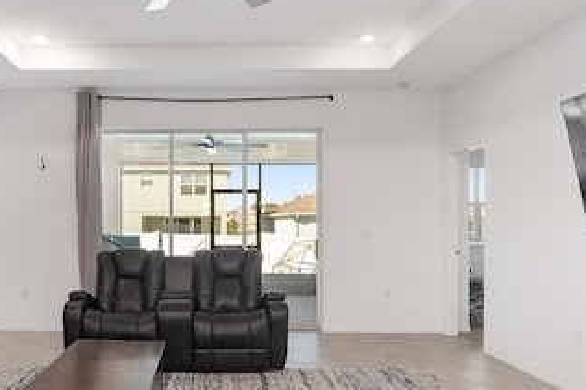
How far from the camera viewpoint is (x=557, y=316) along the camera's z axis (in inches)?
194

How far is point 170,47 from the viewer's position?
5846 mm

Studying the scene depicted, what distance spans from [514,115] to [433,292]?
236cm

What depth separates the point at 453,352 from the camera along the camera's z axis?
19.6 feet

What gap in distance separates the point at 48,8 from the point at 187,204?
292 centimetres

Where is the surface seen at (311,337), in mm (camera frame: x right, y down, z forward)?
(174, 1597, 6484)

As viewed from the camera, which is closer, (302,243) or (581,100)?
(581,100)

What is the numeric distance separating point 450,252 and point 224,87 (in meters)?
3.20

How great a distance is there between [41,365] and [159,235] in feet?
7.74

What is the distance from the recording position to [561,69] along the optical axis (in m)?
4.86

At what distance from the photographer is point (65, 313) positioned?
4.67 m

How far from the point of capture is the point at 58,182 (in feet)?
21.2

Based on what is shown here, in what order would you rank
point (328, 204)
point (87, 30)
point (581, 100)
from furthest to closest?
point (328, 204), point (87, 30), point (581, 100)

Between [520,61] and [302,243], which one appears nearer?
[520,61]

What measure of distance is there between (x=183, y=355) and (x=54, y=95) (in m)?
3.65

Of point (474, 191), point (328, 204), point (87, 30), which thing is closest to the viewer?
point (87, 30)

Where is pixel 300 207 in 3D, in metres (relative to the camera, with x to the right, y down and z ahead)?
(0.05, 0.17, 7.12)

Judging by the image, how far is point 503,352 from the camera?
5.67m

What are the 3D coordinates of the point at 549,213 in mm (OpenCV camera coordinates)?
(2020, 163, 5059)

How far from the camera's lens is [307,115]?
695cm

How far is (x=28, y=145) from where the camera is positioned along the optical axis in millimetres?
6424

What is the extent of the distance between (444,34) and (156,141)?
11.3 feet
